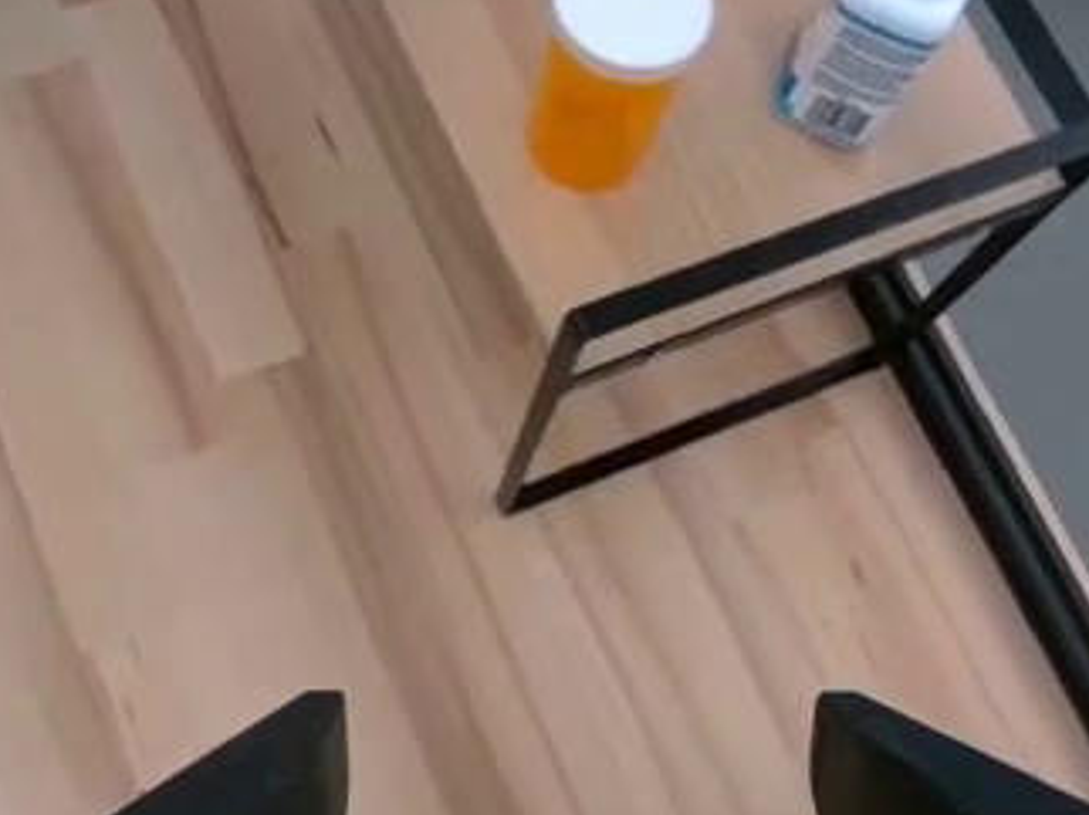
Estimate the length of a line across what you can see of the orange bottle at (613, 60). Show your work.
True span: about 4.0 cm
Endpoints: (545, 50), (682, 72)
Span in pixels = sqrt((682 - 545)^2 + (72 - 50)^2) = 139 px
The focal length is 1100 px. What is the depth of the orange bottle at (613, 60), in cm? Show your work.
Distance from the camera = focal length * true span / span in pixels = 1100 * 4.0 / 139 = 31.7 cm
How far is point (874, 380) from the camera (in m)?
0.520
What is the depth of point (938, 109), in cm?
37.9
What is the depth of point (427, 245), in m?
0.510
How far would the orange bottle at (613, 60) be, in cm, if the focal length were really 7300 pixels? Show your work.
Distance from the camera = focal length * true span / span in pixels = 7300 * 4.0 / 139 = 210.1 cm
